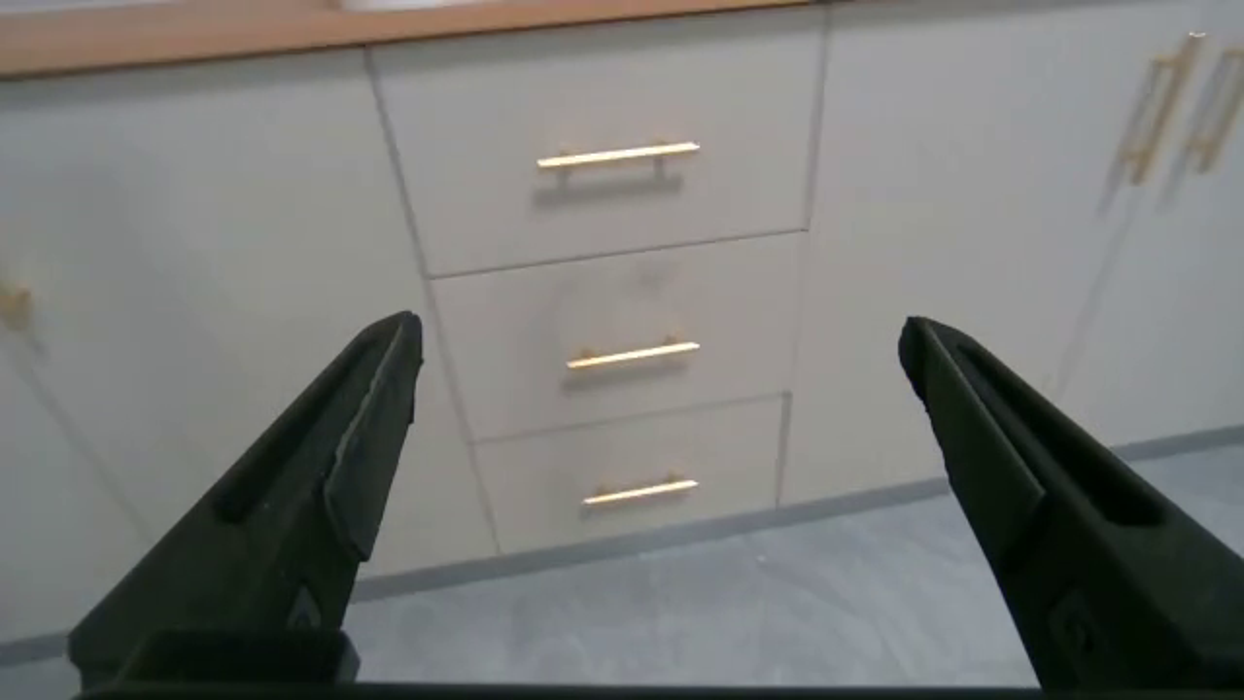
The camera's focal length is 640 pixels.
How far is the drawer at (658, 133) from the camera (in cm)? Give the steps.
Physical span ≈ 37.6 cm
Endpoints: (401, 162), (810, 117)
Apparent span = √((810 - 401)² + (162 - 117)²) = 411 px
Distance = focal length · physical span / apparent span = 640 · 37.6 / 411 = 58.5 cm
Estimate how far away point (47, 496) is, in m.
0.687
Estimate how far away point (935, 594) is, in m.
0.900
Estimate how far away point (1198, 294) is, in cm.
82.0
